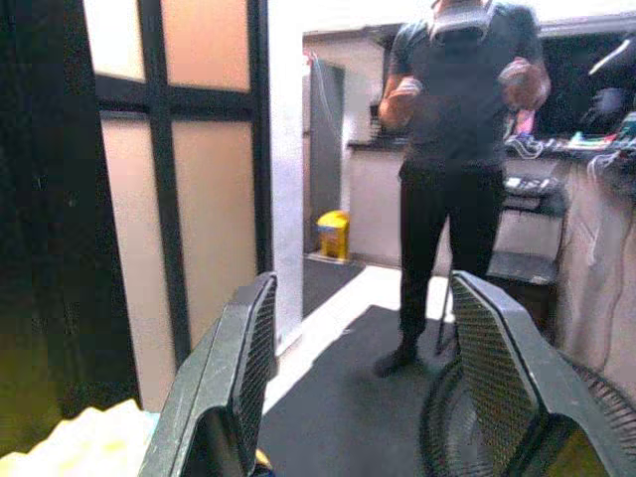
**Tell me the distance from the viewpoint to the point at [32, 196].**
approx. 476 mm

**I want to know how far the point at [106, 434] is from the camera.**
approx. 478 mm

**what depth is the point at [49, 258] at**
approx. 499 mm

